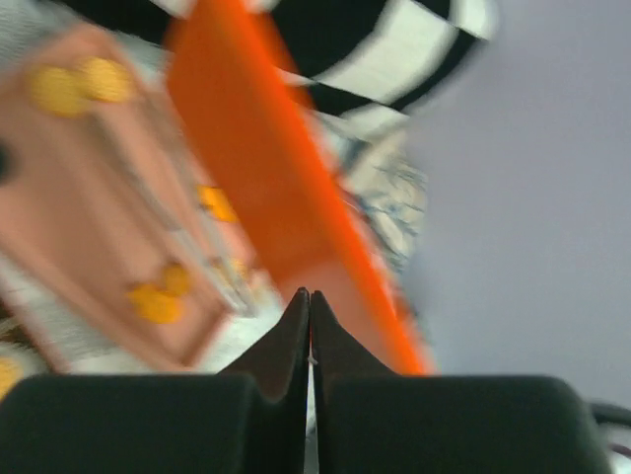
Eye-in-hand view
<question>How far is the tray @ (75,227) from the point at (94,362)? Measure in cm.</question>
<answer>14.1 centimeters.</answer>
<question>distance camera the point at (517,114)
Measure in cm.</question>
<answer>74.4 centimeters.</answer>
<question>What's the distance from my viewpoint to the point at (25,238)? Measure in cm.</question>
<answer>38.6 centimeters.</answer>
<question>I'd like the distance from the camera to the tray @ (75,227). Measure in cm.</question>
<answer>42.3 centimeters.</answer>
<question>Identify the one closer to the camera: the point at (545,72) or the point at (94,362).</question>
<answer>The point at (94,362).</answer>
<question>How far away does the point at (133,347) sit from the point where this was shot? Measure in cm.</question>
<answer>44.8 centimeters.</answer>
<question>Please report the distance between the lens and the point at (97,315). Measure in cm.</question>
<answer>41.7 centimeters.</answer>
<question>how far is the point at (25,238) from the point at (133,347) in real life
Measure in cm.</question>
<answer>15.0 centimeters.</answer>
